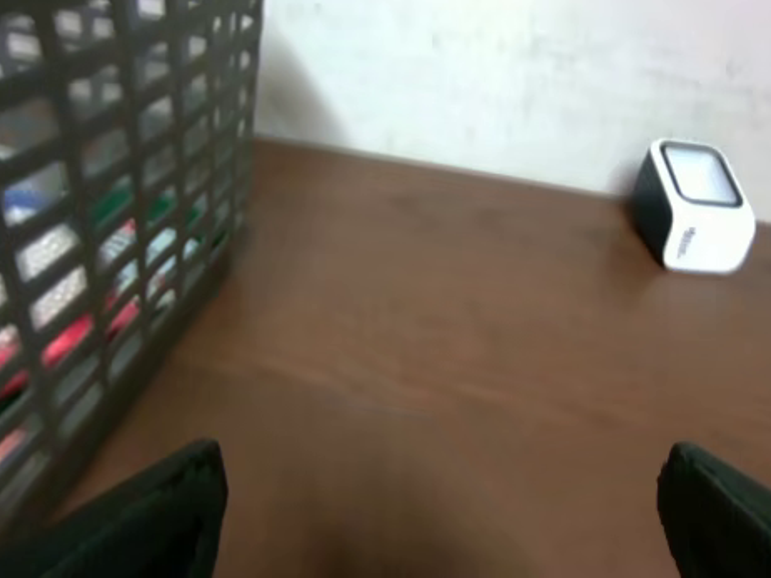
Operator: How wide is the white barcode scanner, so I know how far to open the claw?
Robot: ~11.7 cm
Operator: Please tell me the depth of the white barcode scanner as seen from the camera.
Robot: ~49.5 cm
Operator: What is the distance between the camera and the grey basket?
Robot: ~18.0 cm
